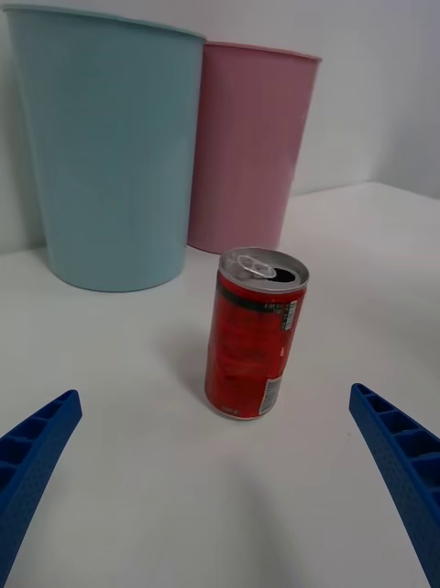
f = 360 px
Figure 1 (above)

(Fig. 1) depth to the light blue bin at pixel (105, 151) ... 289 millimeters.
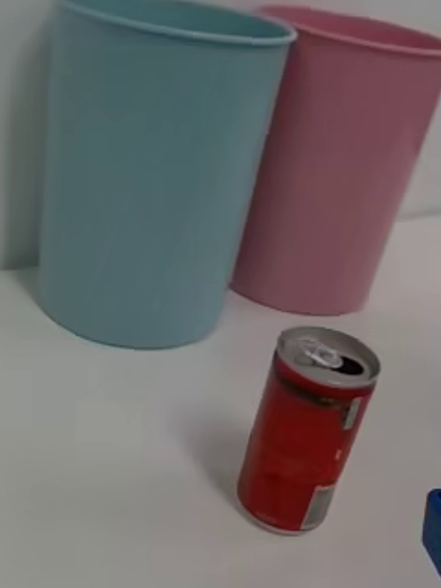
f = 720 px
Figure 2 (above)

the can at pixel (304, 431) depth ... 359 millimeters.
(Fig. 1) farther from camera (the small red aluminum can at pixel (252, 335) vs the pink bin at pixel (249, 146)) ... The pink bin.
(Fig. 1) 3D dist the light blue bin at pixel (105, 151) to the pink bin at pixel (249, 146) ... 164 millimeters.
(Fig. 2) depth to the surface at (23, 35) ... 513 millimeters.
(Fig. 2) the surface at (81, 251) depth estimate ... 500 millimeters.
